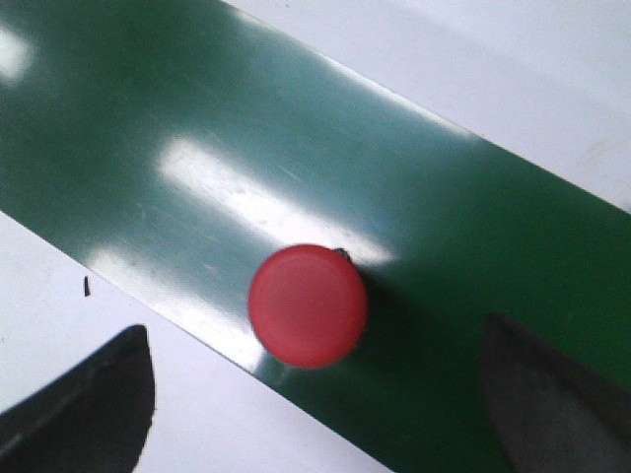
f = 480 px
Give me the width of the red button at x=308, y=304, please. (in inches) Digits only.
1.4
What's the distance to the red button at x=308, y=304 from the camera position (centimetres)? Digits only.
14.4
